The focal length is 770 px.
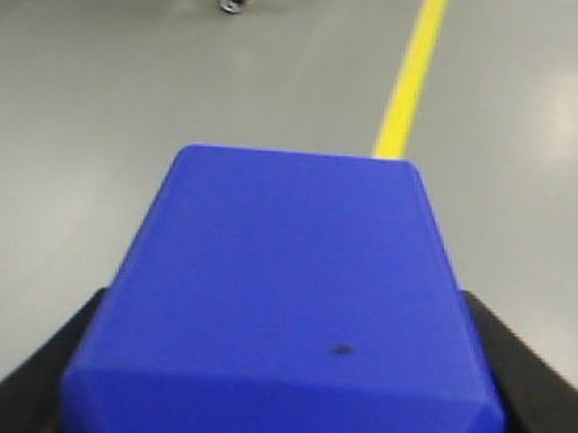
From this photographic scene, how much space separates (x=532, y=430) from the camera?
83 millimetres

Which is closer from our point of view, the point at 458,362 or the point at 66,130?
the point at 458,362

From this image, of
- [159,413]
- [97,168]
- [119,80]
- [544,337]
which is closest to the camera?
[159,413]

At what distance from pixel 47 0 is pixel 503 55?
3.920ft

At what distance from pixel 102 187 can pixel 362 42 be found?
804 millimetres

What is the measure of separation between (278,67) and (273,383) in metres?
1.810

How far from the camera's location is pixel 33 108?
1.687 metres

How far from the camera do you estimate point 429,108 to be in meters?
1.783

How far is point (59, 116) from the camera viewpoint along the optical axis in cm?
167.7

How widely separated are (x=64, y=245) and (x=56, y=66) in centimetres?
56.7

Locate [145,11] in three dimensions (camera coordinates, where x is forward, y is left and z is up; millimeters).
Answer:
(1986, 376, 538)

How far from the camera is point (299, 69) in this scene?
73.23 inches

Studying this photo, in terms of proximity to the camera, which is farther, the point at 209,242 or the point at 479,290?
the point at 479,290

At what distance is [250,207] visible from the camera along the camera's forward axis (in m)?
0.116

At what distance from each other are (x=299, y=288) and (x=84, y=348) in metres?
0.027

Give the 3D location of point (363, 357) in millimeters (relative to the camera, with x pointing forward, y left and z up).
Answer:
(89, -8, -16)

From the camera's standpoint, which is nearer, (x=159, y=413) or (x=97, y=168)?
(x=159, y=413)

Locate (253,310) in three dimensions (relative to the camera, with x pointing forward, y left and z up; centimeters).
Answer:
(9.5, 0.4, -1.1)

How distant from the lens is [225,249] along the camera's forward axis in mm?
106

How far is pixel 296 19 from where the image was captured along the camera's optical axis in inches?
79.21

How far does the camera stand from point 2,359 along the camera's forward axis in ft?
4.122

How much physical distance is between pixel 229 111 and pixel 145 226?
1642 millimetres

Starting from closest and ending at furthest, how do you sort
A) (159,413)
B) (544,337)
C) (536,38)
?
(159,413) → (544,337) → (536,38)
